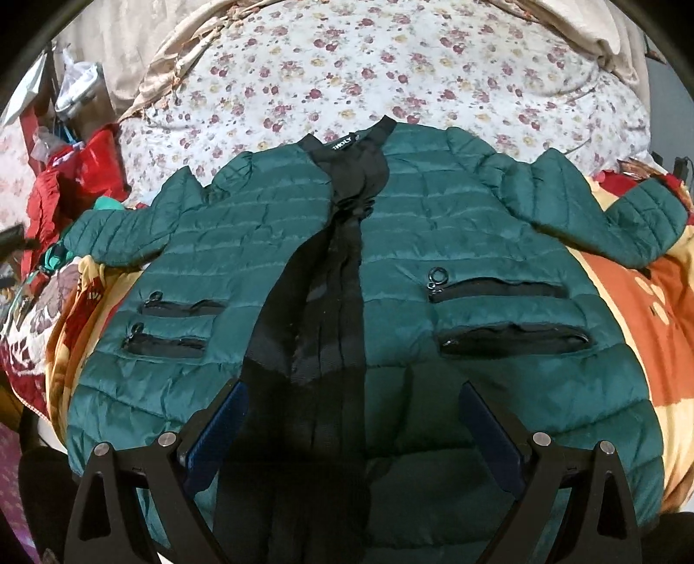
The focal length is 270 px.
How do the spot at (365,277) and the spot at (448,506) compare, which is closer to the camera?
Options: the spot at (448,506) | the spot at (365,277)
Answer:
the spot at (448,506)
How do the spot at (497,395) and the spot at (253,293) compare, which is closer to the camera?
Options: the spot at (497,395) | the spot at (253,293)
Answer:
the spot at (497,395)
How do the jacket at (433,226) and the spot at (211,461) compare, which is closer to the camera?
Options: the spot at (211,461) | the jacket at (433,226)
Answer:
the spot at (211,461)
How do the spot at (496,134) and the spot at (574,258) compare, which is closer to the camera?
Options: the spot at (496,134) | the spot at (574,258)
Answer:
the spot at (574,258)
